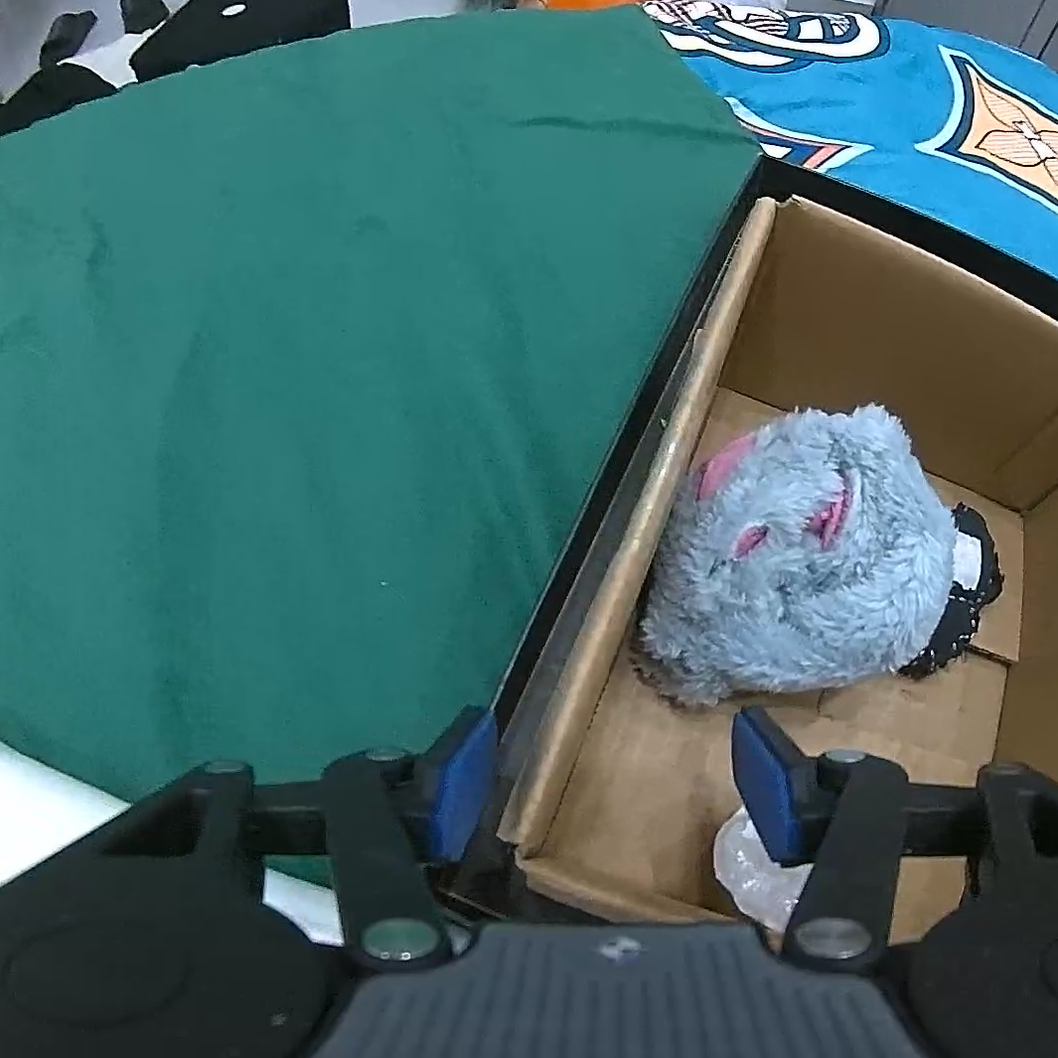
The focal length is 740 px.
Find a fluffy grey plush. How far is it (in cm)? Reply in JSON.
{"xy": [804, 553], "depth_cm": 18.4}
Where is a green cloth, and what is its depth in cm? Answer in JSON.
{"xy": [229, 392], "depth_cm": 27.4}
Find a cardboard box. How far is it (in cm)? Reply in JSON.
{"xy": [1030, 423], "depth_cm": 23.0}
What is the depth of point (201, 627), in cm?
23.3
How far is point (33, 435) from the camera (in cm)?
25.7
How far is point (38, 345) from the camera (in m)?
0.276
